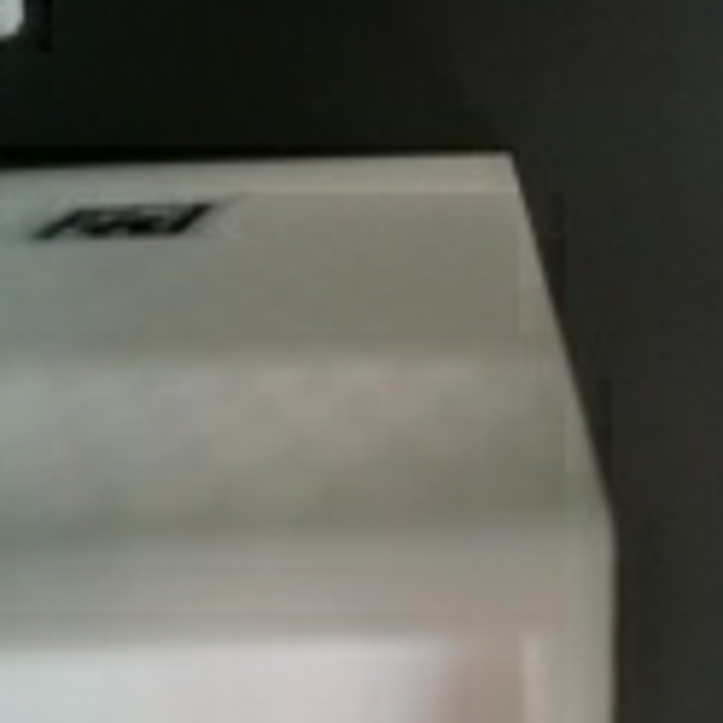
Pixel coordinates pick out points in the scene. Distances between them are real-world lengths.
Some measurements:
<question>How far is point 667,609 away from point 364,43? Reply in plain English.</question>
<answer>The 3D distance between point 667,609 and point 364,43 comes to 3.5 inches.</answer>
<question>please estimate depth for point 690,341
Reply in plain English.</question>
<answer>The camera sees point 690,341 at a depth of 7.0 inches.</answer>
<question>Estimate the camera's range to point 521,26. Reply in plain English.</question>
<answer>Looking through the camera, point 521,26 is about 6.9 inches away.</answer>
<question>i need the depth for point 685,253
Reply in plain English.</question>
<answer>Point 685,253 has a depth from the camera of 6.9 inches.</answer>
